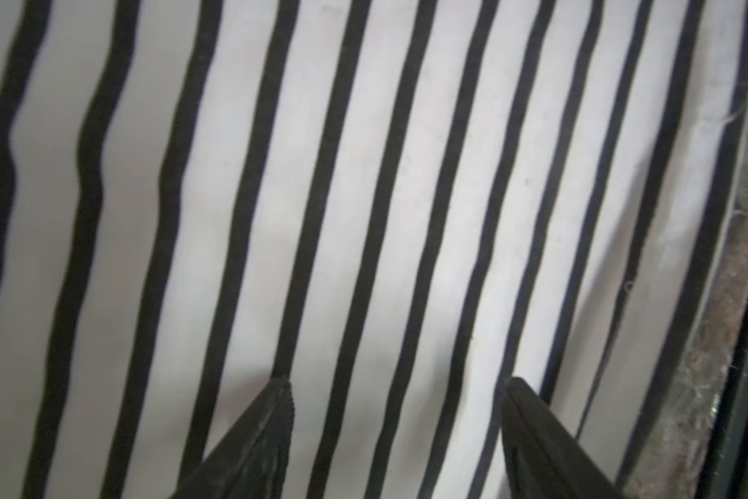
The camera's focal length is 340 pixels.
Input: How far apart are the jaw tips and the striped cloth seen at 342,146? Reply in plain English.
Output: The striped cloth seen at 342,146 sits 68 mm from the gripper's fingertips.
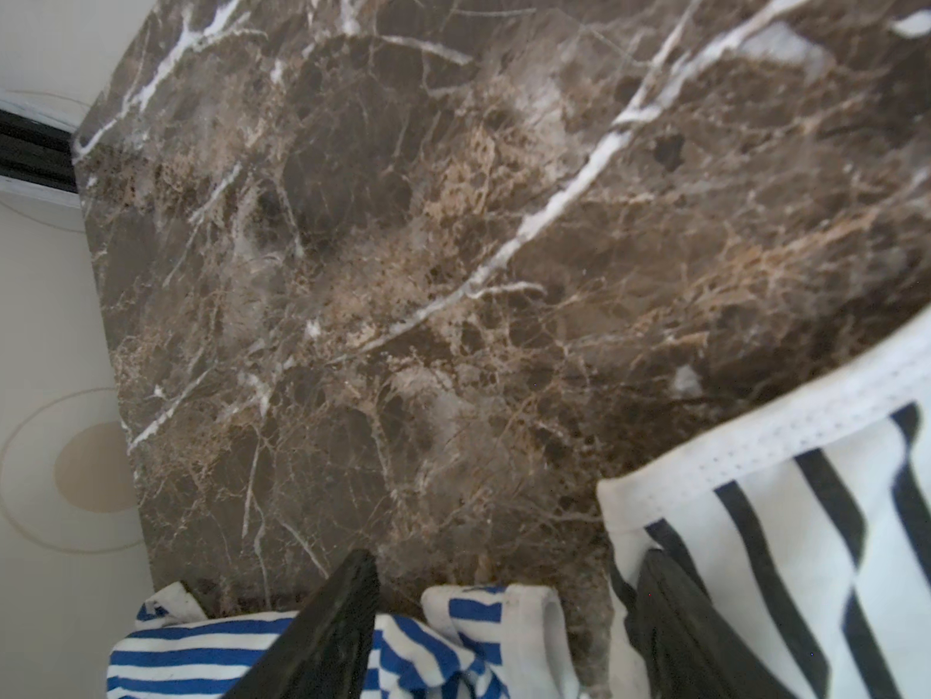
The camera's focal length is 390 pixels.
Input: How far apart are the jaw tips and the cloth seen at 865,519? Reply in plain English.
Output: The cloth seen at 865,519 sits 75 mm from the gripper's fingertips.
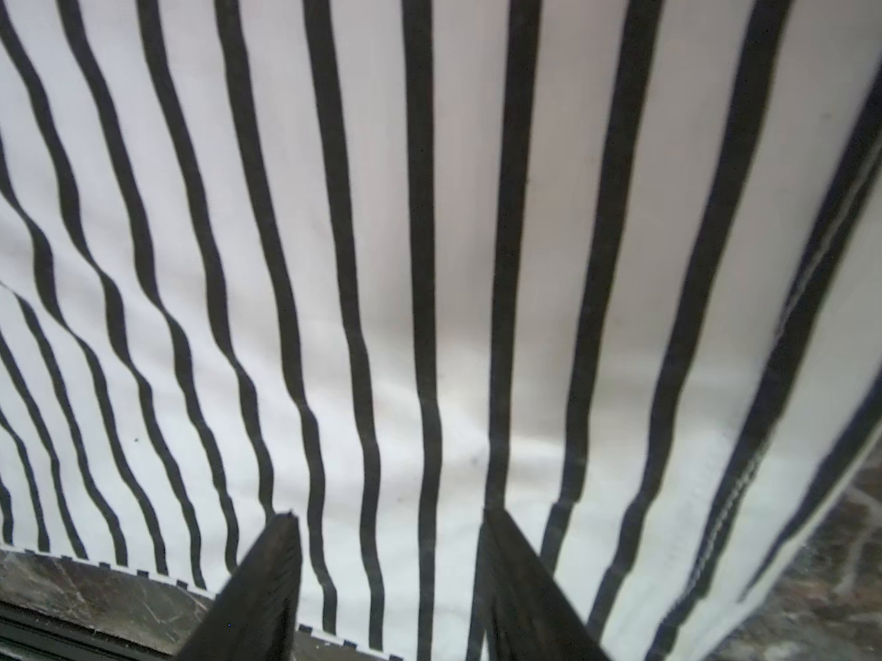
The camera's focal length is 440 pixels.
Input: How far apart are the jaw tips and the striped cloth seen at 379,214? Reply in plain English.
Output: The striped cloth seen at 379,214 sits 65 mm from the gripper's fingertips.
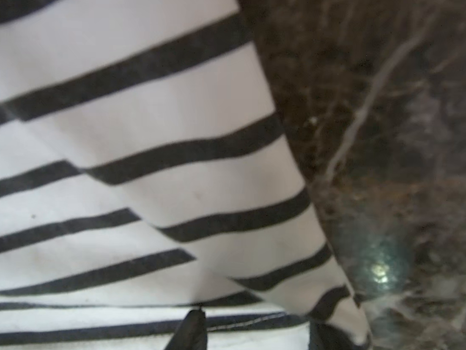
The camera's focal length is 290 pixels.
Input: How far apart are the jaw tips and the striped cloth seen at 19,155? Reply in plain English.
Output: The striped cloth seen at 19,155 sits 83 mm from the gripper's fingertips.
